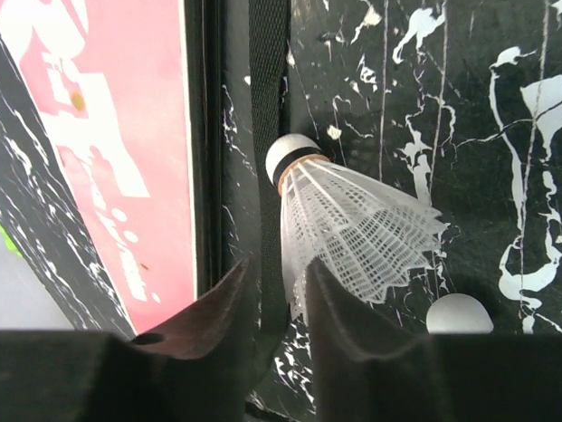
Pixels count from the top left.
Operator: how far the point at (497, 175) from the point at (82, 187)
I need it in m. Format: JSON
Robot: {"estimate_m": 0.285}
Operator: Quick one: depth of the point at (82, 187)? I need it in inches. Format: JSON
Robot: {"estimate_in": 12.0}
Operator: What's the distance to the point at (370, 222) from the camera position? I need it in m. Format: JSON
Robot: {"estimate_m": 0.154}
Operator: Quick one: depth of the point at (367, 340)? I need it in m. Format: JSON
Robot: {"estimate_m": 0.072}
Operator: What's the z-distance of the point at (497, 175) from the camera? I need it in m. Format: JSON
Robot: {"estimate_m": 0.143}
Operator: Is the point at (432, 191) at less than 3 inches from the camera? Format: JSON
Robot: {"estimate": false}
